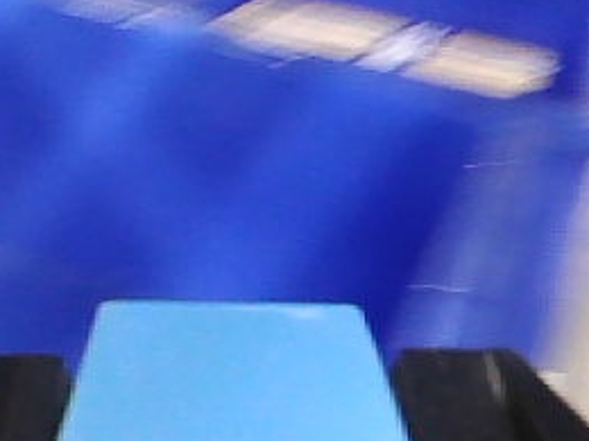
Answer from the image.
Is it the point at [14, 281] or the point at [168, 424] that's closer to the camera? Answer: point at [168, 424]
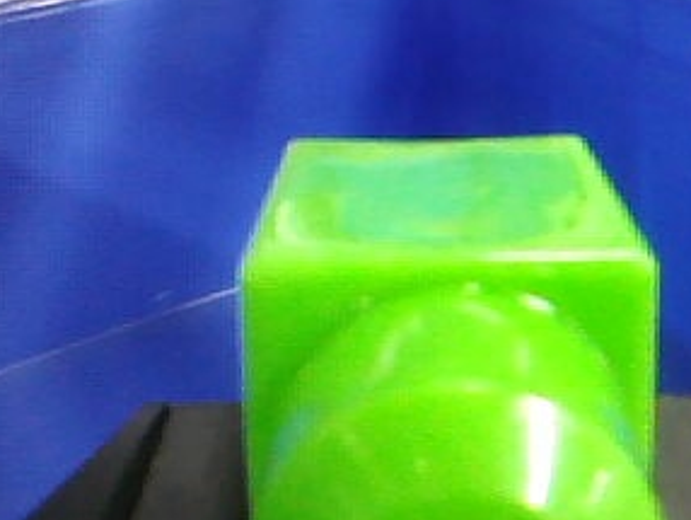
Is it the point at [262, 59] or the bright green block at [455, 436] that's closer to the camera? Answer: bright green block at [455, 436]
